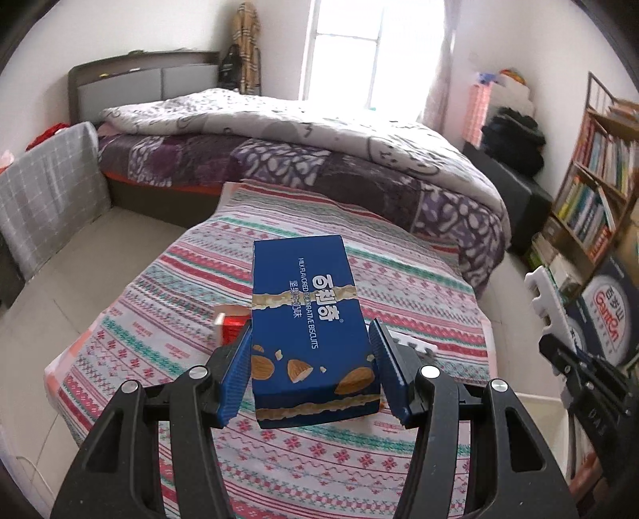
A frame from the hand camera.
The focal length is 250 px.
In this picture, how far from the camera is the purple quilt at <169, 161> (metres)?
0.696 metres.
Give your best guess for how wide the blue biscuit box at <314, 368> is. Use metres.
0.053 metres, roughly.
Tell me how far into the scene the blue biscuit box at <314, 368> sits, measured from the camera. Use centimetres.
9.9 centimetres or so.
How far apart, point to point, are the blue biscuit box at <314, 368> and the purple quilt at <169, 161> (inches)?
34.6 inches or so.
